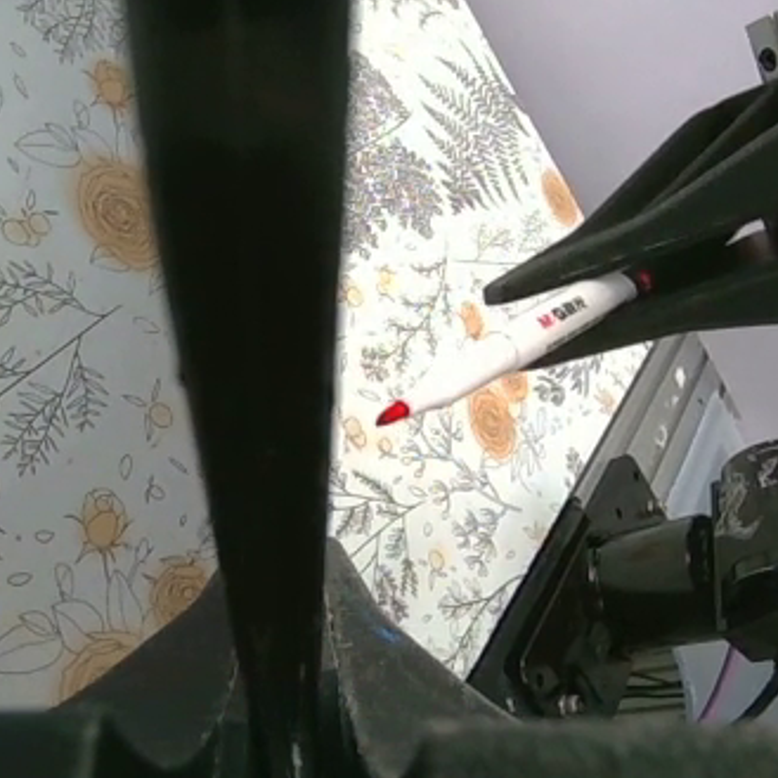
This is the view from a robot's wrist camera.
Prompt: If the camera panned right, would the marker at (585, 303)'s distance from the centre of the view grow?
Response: No

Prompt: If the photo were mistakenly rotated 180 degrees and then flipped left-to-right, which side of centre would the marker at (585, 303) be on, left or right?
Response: Right

